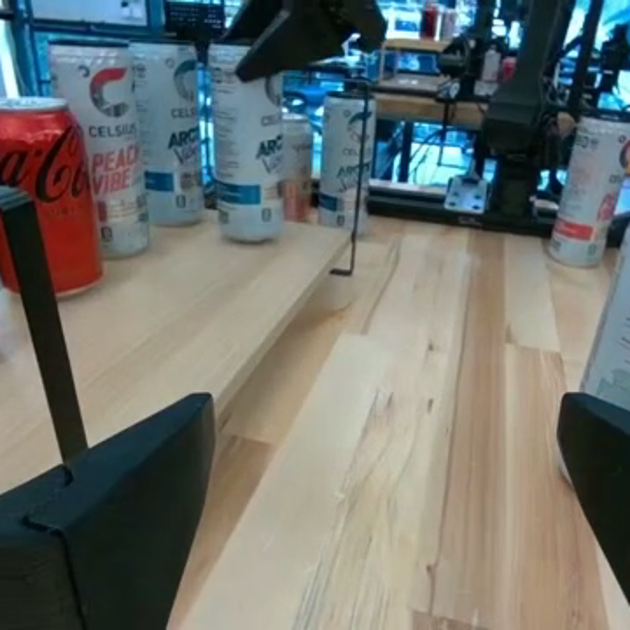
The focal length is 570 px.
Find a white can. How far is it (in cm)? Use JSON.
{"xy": [91, 63], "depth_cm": 38.1}
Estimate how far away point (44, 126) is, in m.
0.341
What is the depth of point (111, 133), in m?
0.404
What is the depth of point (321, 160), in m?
0.654
